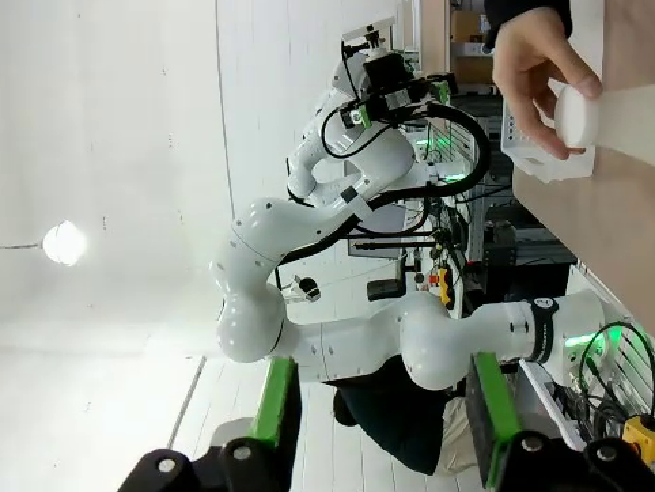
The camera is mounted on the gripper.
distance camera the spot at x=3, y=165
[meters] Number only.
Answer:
4.185
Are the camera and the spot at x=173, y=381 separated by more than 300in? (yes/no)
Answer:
no
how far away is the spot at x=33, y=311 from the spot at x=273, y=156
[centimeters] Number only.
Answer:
277.4
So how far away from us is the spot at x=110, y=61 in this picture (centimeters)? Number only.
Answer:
408.3
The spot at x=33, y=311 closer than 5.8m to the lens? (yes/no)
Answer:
yes
